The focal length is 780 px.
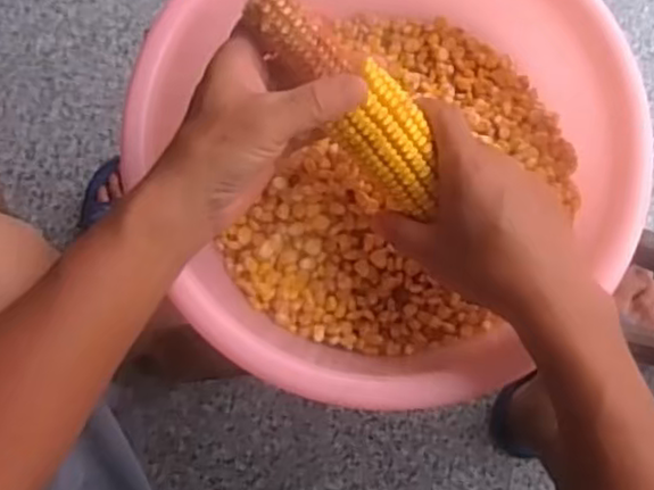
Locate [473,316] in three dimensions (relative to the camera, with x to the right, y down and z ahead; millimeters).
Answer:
(98, 48, 519)

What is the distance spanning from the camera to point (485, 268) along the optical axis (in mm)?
425

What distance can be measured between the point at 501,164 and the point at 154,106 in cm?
21.7

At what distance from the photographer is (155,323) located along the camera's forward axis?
561mm

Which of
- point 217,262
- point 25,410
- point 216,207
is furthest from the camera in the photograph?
point 217,262

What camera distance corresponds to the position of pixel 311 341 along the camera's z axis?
0.520 m

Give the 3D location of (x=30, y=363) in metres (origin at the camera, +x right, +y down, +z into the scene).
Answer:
(-0.145, 0.058, 0.390)

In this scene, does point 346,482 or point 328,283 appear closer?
point 328,283

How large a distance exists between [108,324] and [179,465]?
1.726 ft

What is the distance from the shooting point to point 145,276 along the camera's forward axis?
1.402 feet

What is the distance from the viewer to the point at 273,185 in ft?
1.752

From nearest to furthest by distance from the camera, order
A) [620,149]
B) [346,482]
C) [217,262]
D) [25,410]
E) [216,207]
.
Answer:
[25,410] < [216,207] < [620,149] < [217,262] < [346,482]

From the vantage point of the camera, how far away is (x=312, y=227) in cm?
53.1

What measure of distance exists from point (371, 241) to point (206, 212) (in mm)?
138

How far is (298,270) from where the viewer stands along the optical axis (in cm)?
53.0

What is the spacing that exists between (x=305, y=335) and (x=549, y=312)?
0.177m

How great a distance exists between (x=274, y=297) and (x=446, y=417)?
453mm

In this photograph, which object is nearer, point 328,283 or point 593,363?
point 593,363

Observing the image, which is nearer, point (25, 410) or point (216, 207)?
point (25, 410)

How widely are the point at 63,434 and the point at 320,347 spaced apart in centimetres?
17.4

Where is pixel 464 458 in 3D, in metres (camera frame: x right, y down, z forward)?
(0.161, 0.249, 0.907)

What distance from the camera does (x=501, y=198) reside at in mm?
425

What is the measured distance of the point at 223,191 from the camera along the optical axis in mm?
426
